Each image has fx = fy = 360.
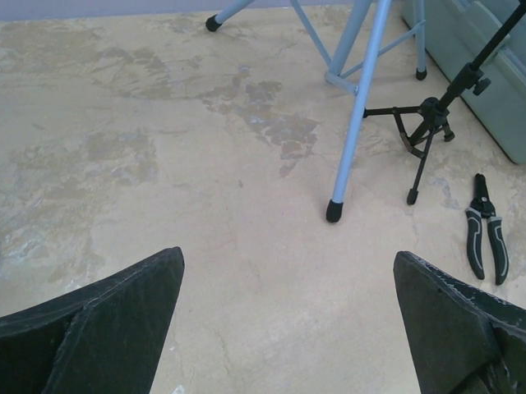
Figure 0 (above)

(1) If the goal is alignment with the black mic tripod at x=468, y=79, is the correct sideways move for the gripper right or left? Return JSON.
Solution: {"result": "right"}
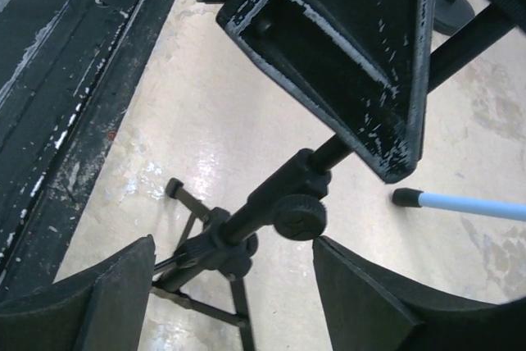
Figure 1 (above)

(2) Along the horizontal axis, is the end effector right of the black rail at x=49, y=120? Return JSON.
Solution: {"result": true}
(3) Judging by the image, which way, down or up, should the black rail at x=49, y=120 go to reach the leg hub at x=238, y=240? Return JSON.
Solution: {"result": "down"}
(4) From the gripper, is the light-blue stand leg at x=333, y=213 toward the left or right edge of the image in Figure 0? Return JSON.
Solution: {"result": "right"}
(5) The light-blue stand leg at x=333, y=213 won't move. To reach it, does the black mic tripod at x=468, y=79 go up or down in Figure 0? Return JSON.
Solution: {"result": "down"}
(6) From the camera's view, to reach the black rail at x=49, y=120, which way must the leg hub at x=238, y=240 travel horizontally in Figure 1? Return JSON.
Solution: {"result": "left"}
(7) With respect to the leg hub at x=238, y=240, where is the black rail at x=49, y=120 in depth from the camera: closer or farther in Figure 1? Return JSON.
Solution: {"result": "farther"}
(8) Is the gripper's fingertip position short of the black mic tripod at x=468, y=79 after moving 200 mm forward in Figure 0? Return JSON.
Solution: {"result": true}
